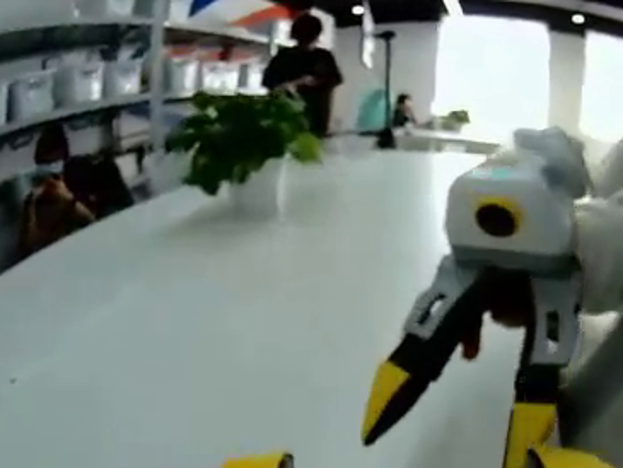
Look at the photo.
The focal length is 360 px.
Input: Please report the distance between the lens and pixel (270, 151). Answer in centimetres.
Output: Approximately 77 centimeters
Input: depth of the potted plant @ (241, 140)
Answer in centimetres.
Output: Approximately 75 centimeters
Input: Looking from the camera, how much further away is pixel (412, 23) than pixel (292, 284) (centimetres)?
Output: Approximately 397 centimeters
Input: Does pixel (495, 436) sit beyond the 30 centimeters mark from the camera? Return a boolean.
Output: False
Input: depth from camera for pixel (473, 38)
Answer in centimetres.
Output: Approximately 414 centimeters
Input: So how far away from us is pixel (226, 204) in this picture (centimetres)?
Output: Approximately 99 centimeters
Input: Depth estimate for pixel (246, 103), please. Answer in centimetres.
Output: Approximately 76 centimeters
